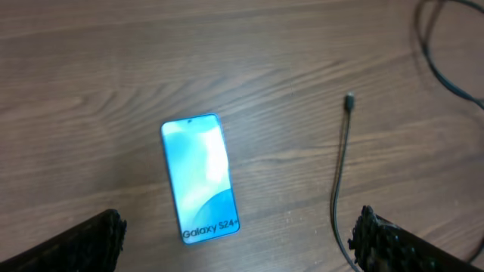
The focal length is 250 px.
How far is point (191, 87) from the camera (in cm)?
33.2
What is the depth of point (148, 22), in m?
0.329
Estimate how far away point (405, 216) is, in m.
0.377
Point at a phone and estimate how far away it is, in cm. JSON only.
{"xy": [192, 135], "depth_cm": 31.8}
